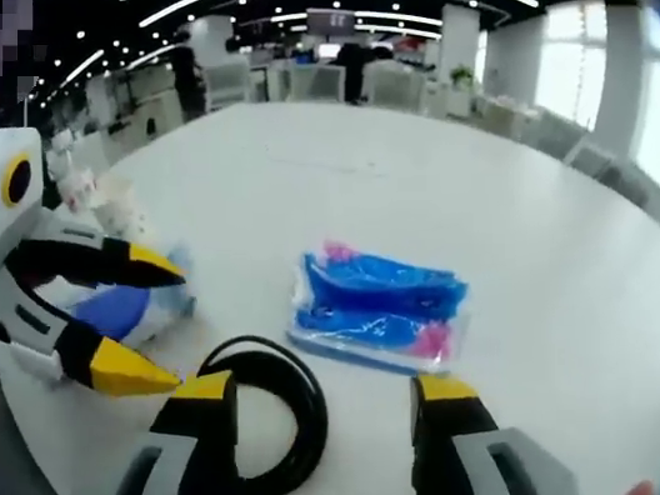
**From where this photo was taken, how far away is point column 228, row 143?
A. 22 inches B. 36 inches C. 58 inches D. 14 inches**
A

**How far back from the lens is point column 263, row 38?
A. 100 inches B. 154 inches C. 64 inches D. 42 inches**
A

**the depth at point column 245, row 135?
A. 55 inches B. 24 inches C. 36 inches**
B

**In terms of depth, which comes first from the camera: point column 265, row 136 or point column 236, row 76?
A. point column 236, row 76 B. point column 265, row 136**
B

